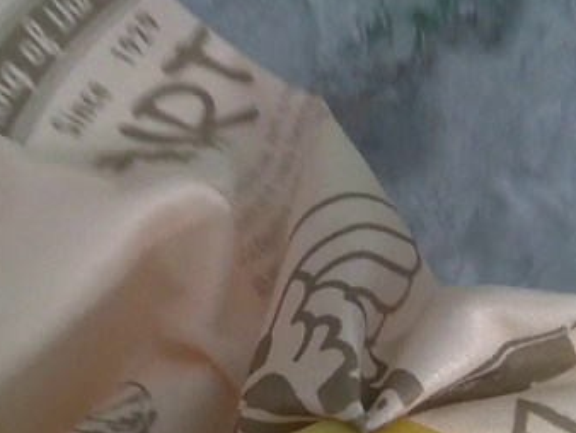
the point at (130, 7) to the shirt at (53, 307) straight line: 97 millimetres
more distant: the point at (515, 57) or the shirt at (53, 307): The point at (515, 57)
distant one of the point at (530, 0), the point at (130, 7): The point at (530, 0)
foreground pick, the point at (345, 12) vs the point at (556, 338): The point at (556, 338)
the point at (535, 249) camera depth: 234 millimetres
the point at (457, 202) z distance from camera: 227 millimetres
